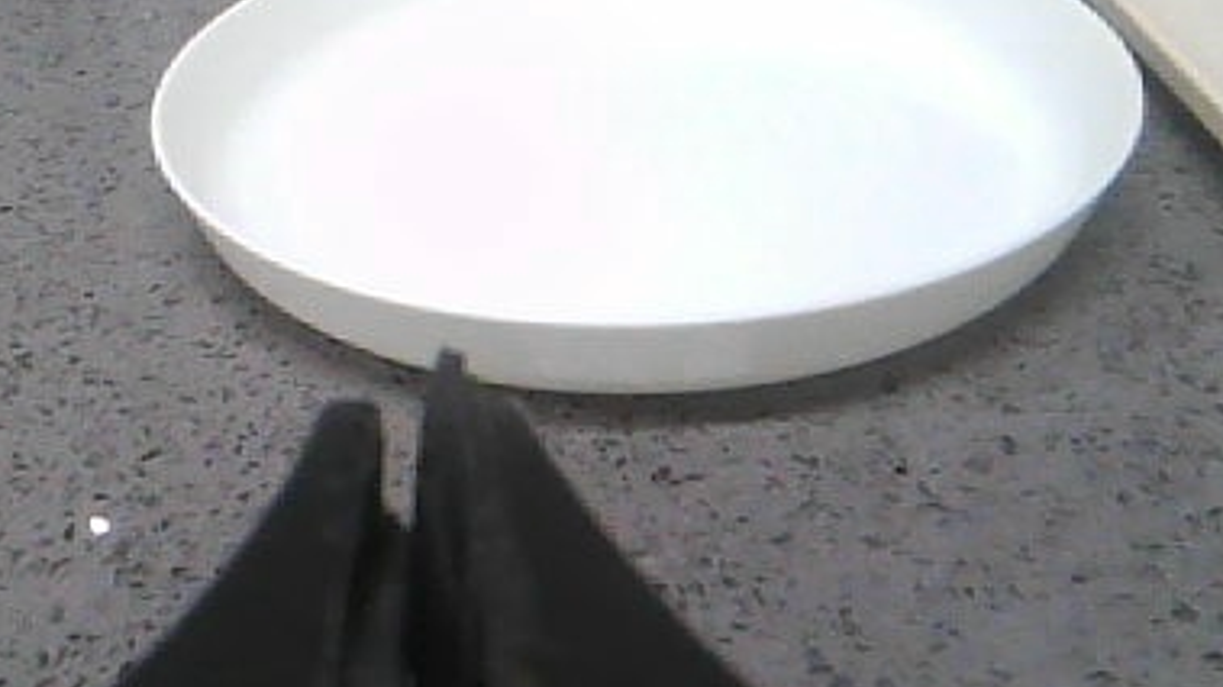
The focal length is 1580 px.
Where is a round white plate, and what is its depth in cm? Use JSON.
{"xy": [650, 133], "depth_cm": 32.7}
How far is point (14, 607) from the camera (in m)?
0.216
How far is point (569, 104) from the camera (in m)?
0.342
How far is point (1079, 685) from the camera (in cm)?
19.0
